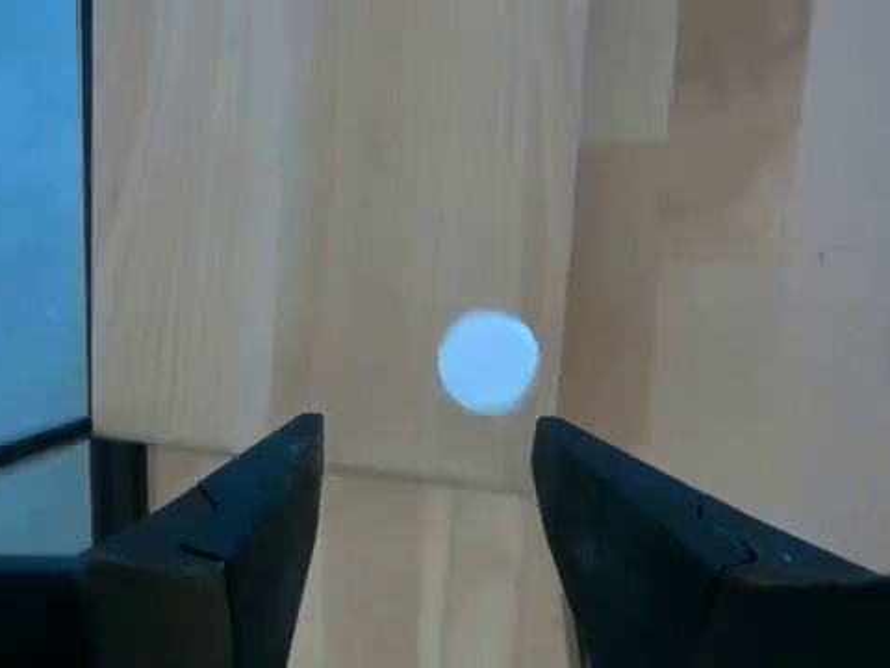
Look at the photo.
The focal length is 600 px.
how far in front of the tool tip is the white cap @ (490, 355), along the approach About 0.052 meters along the axis.
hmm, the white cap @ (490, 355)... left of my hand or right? For the white cap @ (490, 355), it's right.
